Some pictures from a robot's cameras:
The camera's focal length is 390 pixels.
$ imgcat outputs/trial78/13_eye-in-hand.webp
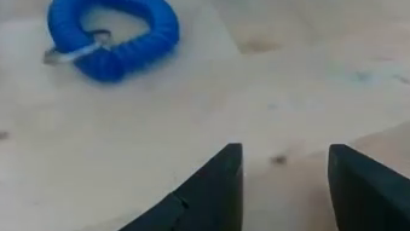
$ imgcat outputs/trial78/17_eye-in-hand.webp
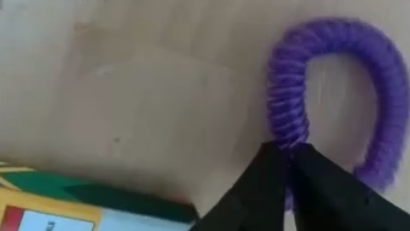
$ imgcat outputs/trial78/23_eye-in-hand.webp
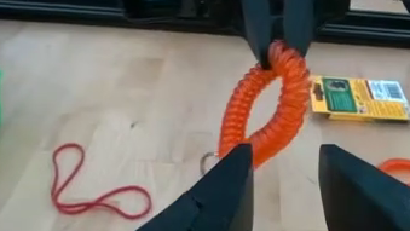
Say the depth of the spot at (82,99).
Close to 451 mm.
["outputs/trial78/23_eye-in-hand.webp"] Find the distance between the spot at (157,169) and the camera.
It's roughly 377 mm from the lens.
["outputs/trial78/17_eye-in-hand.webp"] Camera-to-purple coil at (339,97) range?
It's roughly 106 mm from the lens.
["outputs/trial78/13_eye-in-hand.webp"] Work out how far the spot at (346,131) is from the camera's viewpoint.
About 122 mm from the camera.
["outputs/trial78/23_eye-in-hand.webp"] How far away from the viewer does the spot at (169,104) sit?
The camera is 443 mm from the spot at (169,104).
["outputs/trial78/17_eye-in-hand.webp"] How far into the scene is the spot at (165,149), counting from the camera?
104 mm, roughly.
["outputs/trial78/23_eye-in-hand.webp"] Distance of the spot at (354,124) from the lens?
It's 418 mm away.
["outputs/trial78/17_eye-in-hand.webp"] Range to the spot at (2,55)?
It's about 89 mm away.
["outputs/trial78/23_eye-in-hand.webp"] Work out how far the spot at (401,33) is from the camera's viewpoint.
529 mm or so.
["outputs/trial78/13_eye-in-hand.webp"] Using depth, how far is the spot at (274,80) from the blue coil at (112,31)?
It comes to 63 mm.
